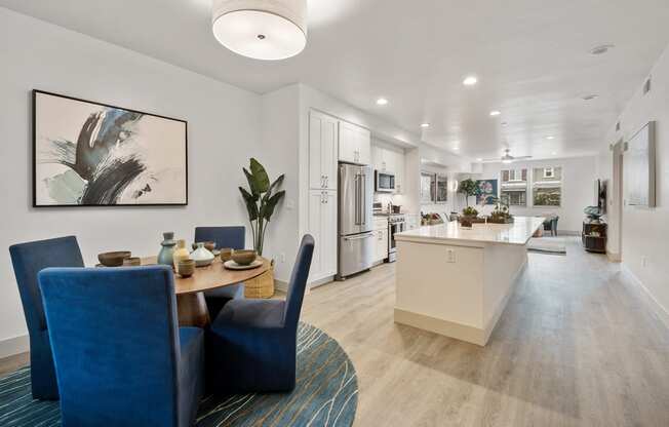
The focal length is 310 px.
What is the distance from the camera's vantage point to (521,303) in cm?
359

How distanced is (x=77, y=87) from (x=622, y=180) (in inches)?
310

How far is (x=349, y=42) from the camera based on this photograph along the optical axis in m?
2.88

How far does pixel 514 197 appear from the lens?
1157cm

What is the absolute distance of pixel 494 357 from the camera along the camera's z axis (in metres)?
2.38

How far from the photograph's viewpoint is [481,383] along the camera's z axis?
6.70 ft

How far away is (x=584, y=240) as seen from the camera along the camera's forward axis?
287 inches

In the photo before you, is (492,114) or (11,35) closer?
(11,35)

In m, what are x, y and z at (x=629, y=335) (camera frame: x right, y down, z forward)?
(2.64, 1.09, 2.75)

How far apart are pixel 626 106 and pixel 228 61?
18.8 ft

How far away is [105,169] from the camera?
9.38 feet

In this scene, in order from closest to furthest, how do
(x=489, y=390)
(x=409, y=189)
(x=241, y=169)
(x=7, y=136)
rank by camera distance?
(x=489, y=390), (x=7, y=136), (x=241, y=169), (x=409, y=189)

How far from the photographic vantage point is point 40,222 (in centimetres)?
255

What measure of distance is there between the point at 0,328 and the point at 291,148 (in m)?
3.12

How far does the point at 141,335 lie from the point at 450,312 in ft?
7.77

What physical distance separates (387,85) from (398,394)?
11.2 feet

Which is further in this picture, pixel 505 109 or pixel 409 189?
pixel 409 189

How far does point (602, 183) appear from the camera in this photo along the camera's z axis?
23.6 ft

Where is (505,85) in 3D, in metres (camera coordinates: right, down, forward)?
(2.15, -1.61, 3.87)

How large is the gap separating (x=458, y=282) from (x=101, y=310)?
2.46 m

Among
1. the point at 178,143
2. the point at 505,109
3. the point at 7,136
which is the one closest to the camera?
the point at 7,136

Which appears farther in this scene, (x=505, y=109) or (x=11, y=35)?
(x=505, y=109)

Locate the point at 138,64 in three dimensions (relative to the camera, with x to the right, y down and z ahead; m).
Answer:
(-1.98, -1.50, 3.09)
